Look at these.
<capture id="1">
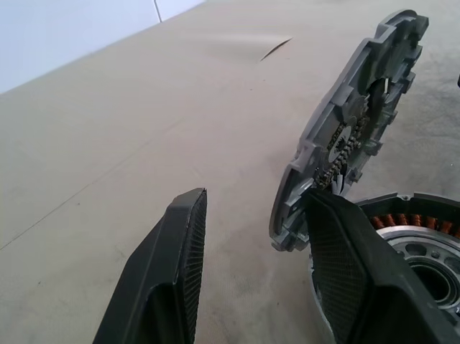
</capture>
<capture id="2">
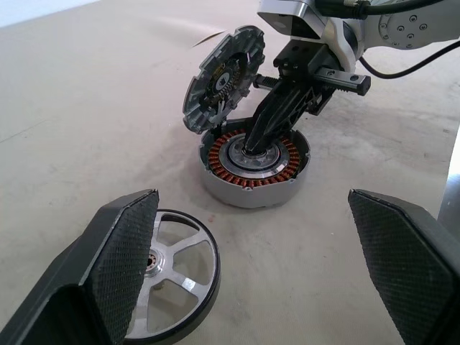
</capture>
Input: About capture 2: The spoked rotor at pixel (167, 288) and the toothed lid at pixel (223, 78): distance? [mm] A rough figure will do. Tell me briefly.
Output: I get 157mm.
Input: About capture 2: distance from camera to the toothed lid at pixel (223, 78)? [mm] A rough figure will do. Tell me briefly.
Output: It's roughly 219mm from the lens.
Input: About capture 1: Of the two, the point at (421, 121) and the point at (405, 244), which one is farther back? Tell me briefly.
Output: I'd go with the point at (421, 121).
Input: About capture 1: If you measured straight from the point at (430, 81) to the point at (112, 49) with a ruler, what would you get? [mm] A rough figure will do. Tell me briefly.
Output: They're about 526mm apart.
